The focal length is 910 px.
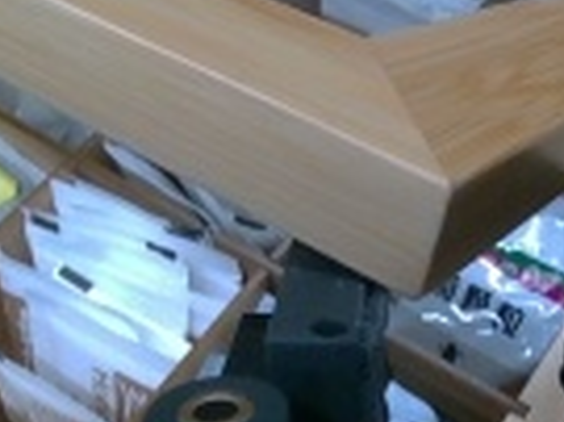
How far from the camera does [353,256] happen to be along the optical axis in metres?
0.089

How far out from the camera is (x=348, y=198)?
0.285 ft

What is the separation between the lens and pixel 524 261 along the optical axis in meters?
0.209

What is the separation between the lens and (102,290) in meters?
0.238

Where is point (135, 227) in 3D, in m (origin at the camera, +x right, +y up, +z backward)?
(-0.036, -0.004, -0.237)

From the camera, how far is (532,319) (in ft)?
0.669

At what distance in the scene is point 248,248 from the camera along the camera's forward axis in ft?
0.753

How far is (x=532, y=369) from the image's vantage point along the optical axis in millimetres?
202

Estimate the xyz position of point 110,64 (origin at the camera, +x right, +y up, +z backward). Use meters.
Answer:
(-0.018, 0.016, -0.101)

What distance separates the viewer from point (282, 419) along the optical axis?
0.069 metres

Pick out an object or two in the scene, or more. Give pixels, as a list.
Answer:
- lid (148,56)

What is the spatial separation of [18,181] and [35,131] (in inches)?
0.69
